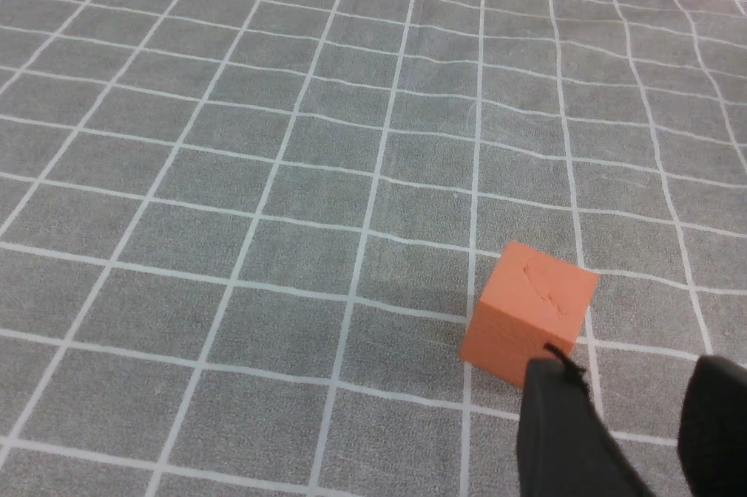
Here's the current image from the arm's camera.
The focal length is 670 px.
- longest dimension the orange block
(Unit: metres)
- Approx. 0.047 m.
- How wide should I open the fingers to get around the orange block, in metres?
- Approx. 0.033 m.
